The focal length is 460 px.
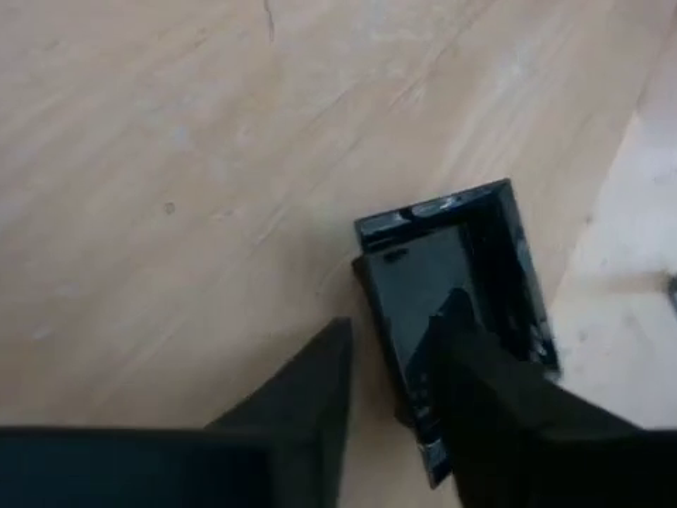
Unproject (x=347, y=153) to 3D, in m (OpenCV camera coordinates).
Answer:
(0.002, -0.026, 0.117)

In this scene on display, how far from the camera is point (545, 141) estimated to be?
0.177 metres

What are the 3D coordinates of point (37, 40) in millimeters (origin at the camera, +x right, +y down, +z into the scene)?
(-52, -37, 79)

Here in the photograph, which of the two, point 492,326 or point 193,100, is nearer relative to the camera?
point 193,100

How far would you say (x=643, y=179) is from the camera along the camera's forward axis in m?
0.230

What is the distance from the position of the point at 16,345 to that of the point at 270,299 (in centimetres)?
4.6

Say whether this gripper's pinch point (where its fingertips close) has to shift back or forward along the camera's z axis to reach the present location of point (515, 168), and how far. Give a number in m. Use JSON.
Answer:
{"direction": "forward", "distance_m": 0.053}

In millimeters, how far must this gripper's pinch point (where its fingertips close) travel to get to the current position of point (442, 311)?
23

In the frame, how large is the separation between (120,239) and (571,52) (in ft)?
0.667

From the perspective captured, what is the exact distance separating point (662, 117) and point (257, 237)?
26.6cm

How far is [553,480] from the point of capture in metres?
0.053

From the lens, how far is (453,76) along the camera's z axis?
0.147 m

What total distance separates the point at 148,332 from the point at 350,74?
0.268 ft

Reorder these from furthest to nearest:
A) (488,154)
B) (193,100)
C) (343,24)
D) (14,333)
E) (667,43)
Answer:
(667,43) > (488,154) > (343,24) > (193,100) > (14,333)

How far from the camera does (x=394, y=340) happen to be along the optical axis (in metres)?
0.108

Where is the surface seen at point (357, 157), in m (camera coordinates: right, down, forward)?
(0.005, -0.025, 0.119)

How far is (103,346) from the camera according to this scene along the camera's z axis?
0.079 meters

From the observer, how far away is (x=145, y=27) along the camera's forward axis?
0.090 meters

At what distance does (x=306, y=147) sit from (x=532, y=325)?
7.8 centimetres

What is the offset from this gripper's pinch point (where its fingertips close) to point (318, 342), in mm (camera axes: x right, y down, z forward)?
(-15, -2, -19)

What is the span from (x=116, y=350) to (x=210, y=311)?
0.061ft

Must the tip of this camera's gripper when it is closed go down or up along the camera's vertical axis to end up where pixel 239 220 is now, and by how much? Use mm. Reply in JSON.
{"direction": "up", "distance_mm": 26}

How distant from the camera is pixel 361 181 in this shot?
119 millimetres

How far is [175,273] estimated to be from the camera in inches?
3.46

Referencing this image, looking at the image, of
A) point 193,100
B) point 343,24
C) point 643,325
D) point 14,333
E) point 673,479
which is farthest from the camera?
point 643,325

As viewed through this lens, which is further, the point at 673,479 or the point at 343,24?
the point at 343,24
